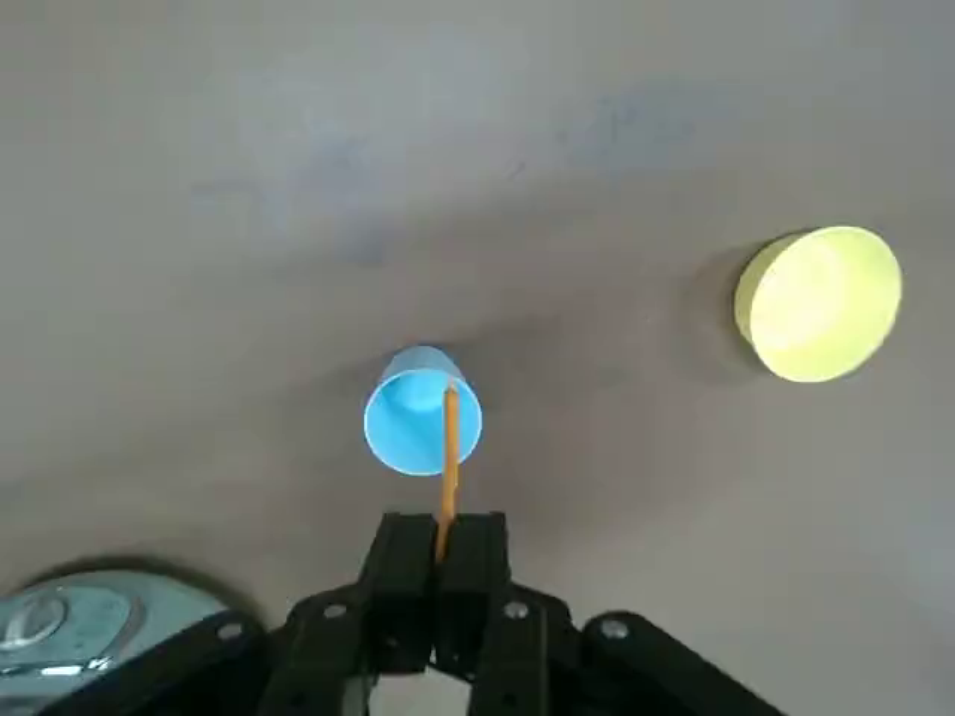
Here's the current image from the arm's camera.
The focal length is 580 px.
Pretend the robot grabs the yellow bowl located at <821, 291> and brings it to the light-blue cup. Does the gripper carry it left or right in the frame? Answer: left
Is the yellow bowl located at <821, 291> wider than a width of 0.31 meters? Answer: no
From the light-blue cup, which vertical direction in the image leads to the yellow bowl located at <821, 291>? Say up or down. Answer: up
